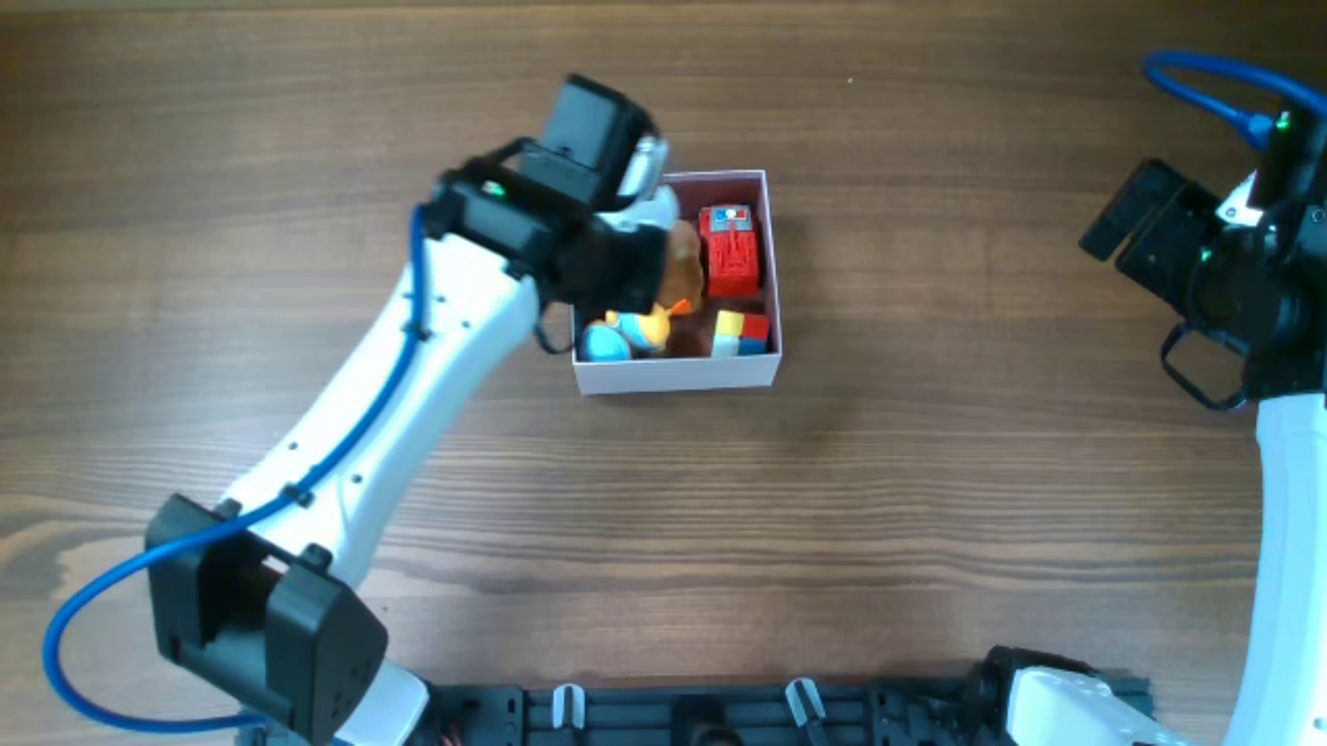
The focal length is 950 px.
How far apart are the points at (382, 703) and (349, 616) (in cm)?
22.5
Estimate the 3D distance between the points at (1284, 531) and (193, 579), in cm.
47.4
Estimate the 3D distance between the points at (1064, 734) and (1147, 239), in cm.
31.1
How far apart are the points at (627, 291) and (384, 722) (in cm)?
33.7
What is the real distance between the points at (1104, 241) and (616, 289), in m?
0.32
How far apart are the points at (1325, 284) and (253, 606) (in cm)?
50.3
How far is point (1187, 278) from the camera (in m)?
0.55
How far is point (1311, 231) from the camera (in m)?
0.44
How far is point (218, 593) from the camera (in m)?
0.46
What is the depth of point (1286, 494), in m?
0.41
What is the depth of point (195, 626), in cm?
43.0
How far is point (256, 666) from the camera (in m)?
0.45
